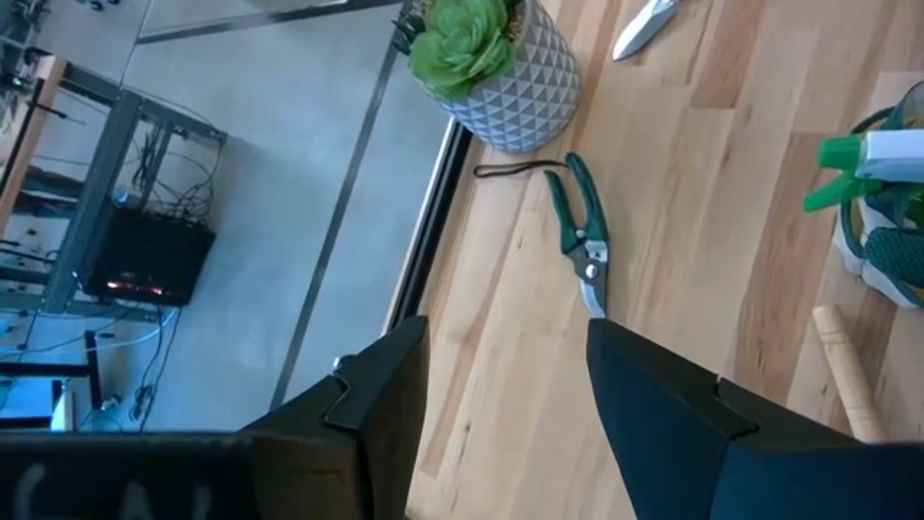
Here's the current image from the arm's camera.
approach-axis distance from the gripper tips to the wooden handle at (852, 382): 17.4 cm
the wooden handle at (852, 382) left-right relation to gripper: right
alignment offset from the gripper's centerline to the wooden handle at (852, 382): 25.3 cm to the right; 12.7 cm down
